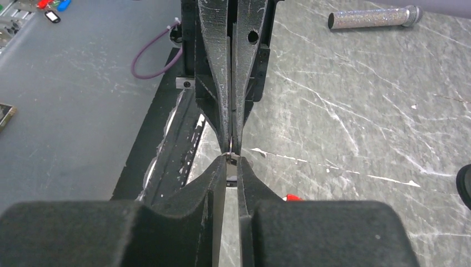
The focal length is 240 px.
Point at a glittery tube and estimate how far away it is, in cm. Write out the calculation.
Location: (372, 18)
Edges: (328, 19), (422, 15)
Size in the image = √((422 − 328)² + (19 − 15)²) = 94 px
Physical size ≈ 23.1 cm
Depth = focal length × physical size / size in the image = 240 × 23.1 / 94 = 59.0 cm
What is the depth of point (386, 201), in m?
0.440
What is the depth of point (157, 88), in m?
0.520
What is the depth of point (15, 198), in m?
0.420
